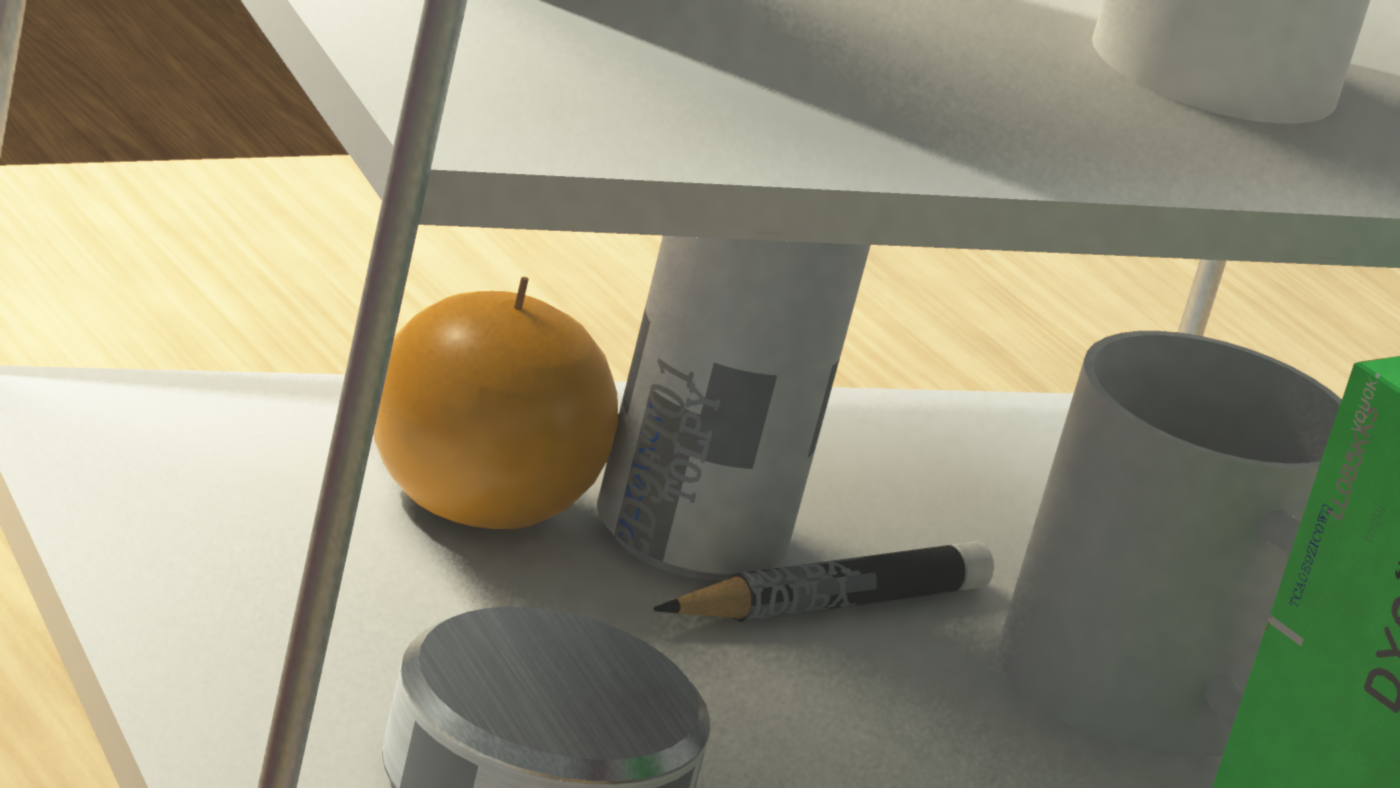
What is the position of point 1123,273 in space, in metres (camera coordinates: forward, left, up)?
(1.541, -0.166, 0.047)

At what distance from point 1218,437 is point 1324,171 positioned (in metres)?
0.222

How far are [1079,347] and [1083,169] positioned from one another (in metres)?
0.503

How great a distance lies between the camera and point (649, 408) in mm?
1184

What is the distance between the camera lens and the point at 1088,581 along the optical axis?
115.9 cm

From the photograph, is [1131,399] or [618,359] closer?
[1131,399]

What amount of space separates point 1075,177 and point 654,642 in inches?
10.23

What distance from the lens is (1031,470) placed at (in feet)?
4.355

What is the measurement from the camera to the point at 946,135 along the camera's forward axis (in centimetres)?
96.6

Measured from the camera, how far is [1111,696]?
1165 millimetres

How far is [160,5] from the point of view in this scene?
4018 millimetres

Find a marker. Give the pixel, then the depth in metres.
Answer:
(840, 583), 1.197 metres

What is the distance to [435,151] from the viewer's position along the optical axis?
88.3cm

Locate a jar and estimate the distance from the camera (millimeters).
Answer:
(727, 400), 1170 millimeters

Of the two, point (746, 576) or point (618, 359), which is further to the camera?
point (618, 359)

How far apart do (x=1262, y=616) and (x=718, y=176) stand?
0.318 metres

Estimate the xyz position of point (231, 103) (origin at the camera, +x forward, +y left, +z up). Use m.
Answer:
(3.831, 0.456, 0.283)

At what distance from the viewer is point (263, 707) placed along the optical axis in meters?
1.079
